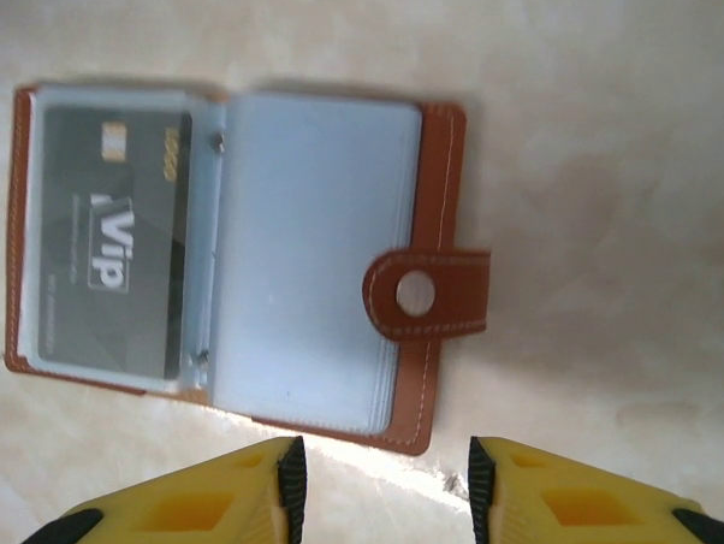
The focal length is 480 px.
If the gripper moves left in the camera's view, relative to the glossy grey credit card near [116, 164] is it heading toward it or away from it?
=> Toward it.
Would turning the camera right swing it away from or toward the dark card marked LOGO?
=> Away from.
